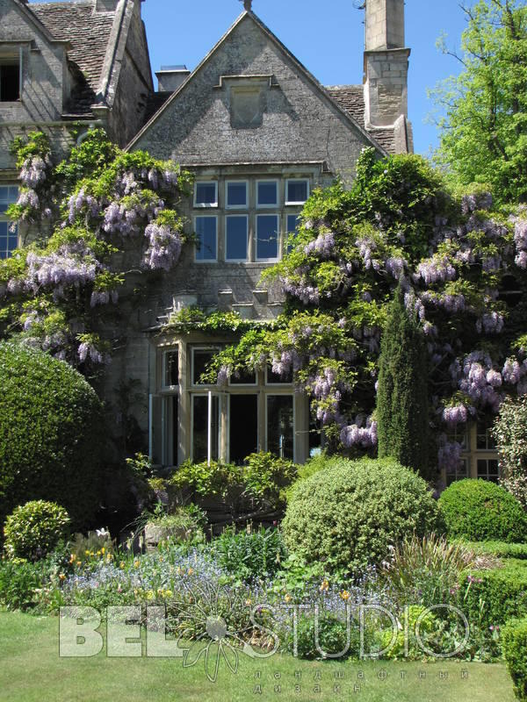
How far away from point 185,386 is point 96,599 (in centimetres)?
625

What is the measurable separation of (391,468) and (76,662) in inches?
172

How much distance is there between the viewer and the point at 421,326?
1365 centimetres

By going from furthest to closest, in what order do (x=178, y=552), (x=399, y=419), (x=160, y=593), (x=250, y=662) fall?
1. (x=399, y=419)
2. (x=178, y=552)
3. (x=160, y=593)
4. (x=250, y=662)

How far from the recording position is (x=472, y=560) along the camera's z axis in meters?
8.80

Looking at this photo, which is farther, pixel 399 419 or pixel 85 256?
pixel 85 256

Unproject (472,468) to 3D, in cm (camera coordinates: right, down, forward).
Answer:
(386, 216, 1441)

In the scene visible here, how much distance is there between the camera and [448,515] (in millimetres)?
11367

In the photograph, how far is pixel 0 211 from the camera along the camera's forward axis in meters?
16.3

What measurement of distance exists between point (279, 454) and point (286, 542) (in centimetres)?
526

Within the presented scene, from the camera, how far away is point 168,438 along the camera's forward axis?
15188 mm

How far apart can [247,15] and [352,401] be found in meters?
8.39

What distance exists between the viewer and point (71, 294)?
15367 millimetres

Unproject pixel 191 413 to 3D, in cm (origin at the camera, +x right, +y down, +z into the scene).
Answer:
(-135, 117, 1452)

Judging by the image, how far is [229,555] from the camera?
9023 mm

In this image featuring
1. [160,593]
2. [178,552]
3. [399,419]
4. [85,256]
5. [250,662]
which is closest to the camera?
[250,662]

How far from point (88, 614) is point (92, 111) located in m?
11.2

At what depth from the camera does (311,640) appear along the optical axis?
23.4 ft

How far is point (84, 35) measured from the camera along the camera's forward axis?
18.9 metres

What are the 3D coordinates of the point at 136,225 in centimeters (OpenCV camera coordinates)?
(-250, -248, 1541)

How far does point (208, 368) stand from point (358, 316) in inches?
114

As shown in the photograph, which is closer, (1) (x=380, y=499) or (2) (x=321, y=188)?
(1) (x=380, y=499)

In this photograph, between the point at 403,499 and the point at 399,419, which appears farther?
the point at 399,419
